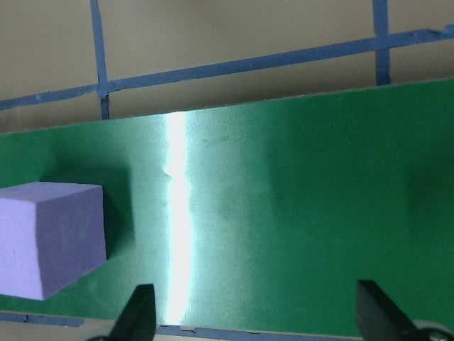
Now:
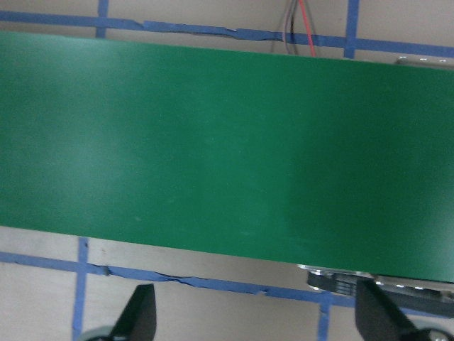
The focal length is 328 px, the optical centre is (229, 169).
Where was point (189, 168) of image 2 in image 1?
out of view
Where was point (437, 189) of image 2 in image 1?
out of view
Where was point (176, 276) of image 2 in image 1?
out of view
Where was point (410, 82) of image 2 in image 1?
out of view
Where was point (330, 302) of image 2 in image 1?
out of view
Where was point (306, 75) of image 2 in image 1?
out of view
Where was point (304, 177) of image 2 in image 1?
out of view
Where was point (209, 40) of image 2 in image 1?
out of view
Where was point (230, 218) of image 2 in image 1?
out of view
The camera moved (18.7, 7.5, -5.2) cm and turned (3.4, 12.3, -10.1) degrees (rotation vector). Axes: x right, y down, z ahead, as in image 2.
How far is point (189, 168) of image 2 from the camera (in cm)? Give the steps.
Same point in image 1: out of view, so can't triangulate
Depth ≈ 24.6 cm
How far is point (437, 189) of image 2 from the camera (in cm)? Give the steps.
Same point in image 1: out of view, so can't triangulate
Depth ≈ 23.5 cm
